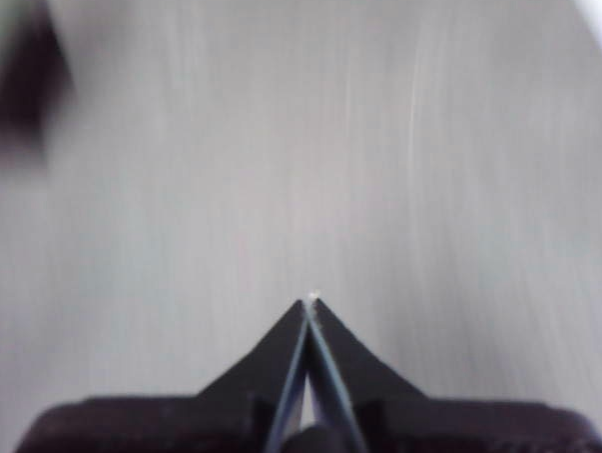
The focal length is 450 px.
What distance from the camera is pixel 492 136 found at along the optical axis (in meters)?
0.489

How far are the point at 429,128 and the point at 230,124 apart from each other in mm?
215

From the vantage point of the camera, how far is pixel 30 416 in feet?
1.024

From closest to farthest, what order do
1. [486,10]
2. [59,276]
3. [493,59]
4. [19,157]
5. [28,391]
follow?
[28,391] → [59,276] → [19,157] → [493,59] → [486,10]

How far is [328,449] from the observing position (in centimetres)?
9.0

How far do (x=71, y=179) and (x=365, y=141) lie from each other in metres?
0.288

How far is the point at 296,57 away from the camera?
53.1 centimetres

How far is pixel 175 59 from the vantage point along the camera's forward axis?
51.3cm

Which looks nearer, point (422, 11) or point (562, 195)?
point (562, 195)

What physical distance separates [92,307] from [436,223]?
1.000ft

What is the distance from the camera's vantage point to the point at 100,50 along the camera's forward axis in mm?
508

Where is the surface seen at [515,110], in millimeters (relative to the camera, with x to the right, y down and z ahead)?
(247, -133, 514)

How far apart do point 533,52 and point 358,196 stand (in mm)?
339

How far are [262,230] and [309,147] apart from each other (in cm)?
11.2

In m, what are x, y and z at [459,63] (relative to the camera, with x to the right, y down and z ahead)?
(0.194, -0.200, 0.549)

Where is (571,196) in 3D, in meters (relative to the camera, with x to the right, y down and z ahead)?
(0.273, -0.030, 0.451)

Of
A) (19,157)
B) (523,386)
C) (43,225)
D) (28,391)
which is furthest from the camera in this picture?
(19,157)

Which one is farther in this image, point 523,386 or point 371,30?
point 371,30

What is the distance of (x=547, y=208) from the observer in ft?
1.441

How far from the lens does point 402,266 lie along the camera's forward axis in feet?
1.293

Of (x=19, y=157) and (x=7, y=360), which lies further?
(x=19, y=157)

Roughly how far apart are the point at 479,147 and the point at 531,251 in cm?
12.9

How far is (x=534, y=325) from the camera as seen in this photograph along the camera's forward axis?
0.371 meters
